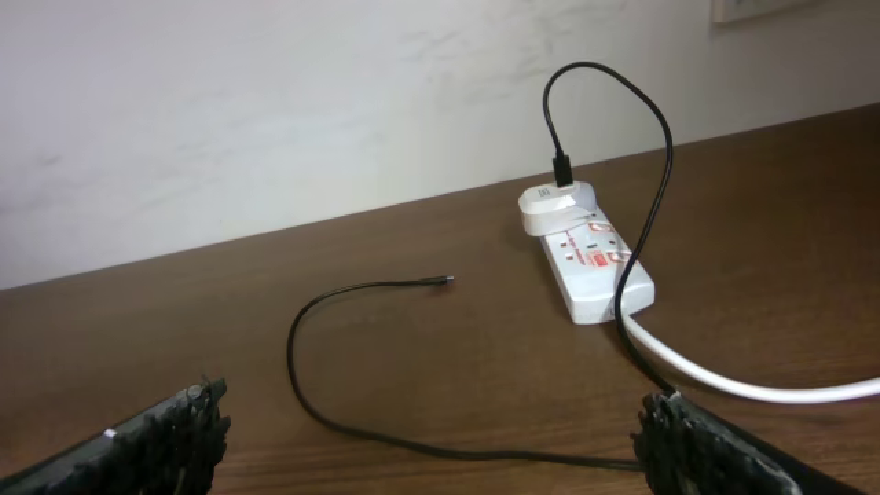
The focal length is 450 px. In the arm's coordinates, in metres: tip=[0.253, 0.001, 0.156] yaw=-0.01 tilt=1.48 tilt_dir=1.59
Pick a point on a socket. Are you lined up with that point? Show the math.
Socket: at (591, 260)
Where the gripper would land, going straight down: below the picture
Offset right in the picture ≈ 0.094 m
Offset up in the picture ≈ 0.251 m
Picture right, in the arm's axes = (cos(yaw), sin(yaw)) = (cos(-0.01), sin(-0.01)) = (1.000, -0.010)
Picture up, in the arm's axes = (-sin(yaw), cos(yaw)) = (0.010, 1.000)
Move = offset right · picture right + offset up · picture up = 0.094 · (1.000, -0.010) + 0.251 · (0.010, 1.000) = (0.097, 0.250) m
Goal = tip + move = (0.253, 0.001) + (0.097, 0.250) = (0.350, 0.251) m
Length of the move = √(0.097² + 0.250²) = 0.268 m
Lined up (within 0.02 m)? 0.268 ≥ 0.02, so no
